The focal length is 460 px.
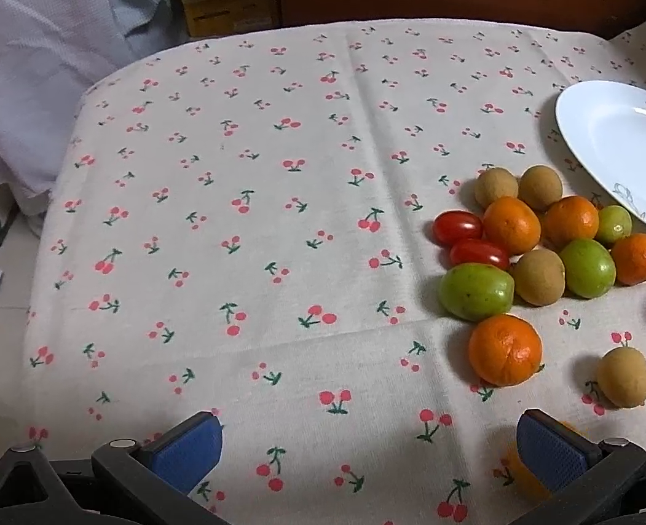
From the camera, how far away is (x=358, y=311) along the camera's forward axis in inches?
8.74

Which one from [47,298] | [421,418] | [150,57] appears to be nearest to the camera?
[421,418]

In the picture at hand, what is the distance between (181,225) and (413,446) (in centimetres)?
17.8

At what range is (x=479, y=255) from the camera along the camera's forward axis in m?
0.221

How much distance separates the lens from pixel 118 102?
0.351m

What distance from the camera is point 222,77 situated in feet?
1.182

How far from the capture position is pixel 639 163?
0.281 metres

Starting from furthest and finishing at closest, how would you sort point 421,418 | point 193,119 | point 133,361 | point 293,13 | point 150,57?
1. point 293,13
2. point 150,57
3. point 193,119
4. point 133,361
5. point 421,418

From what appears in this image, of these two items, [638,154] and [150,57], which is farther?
[150,57]

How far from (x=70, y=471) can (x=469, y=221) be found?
0.212 meters

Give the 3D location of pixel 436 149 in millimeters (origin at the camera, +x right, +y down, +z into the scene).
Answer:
(74, -76, 293)

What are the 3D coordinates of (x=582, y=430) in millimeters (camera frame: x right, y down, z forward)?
(117, 75, 174)

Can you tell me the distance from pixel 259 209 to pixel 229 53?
0.204m

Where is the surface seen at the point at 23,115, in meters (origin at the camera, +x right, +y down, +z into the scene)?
(-0.415, -0.209, 0.510)

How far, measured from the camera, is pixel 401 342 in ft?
0.686

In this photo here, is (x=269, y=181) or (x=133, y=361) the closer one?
(x=133, y=361)

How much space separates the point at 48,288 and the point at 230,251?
11.6 centimetres

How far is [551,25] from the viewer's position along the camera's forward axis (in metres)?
0.424

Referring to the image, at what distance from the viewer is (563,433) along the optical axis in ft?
0.339

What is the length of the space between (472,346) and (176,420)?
0.137m

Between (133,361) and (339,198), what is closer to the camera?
(133,361)

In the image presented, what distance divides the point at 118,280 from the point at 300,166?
13.0 centimetres

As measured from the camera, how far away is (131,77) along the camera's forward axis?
37.3 cm
